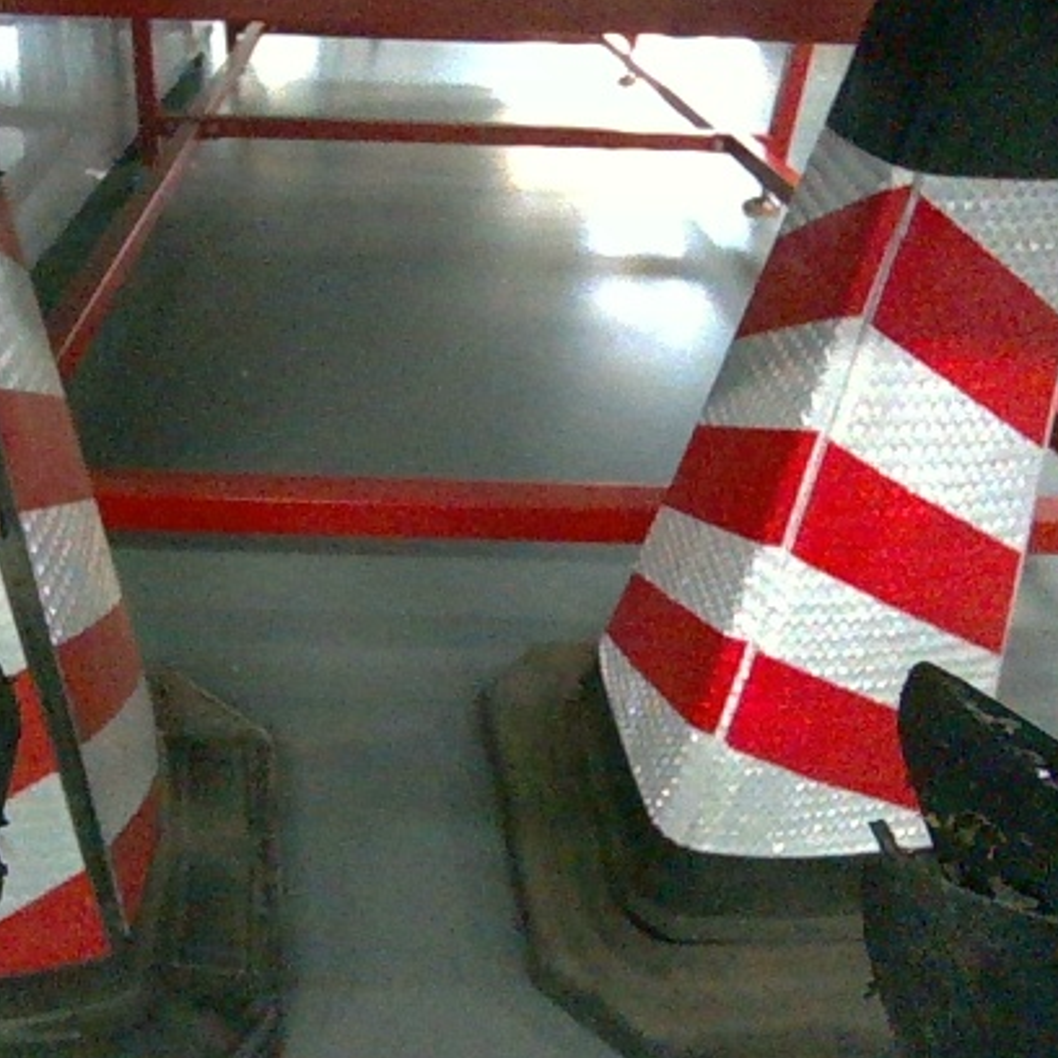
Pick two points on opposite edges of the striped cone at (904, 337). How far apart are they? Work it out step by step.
Physical size: about 16.3 cm
Edge pixels: (763, 276), (1053, 401)
Apparent size = sqrt((1053 - 763)^2 + (401 - 276)^2) = 316 px
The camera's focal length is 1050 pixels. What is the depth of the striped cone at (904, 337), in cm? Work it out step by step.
Distance from the camera = focal length * physical size / apparent size = 1050 * 16.3 / 316 = 54.2 cm
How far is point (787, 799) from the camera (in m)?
0.643
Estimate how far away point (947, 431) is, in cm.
54.8
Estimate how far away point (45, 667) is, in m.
0.495
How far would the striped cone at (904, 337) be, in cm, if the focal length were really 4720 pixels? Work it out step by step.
Distance from the camera = focal length * physical size / apparent size = 4720 * 16.3 / 316 = 243.5 cm
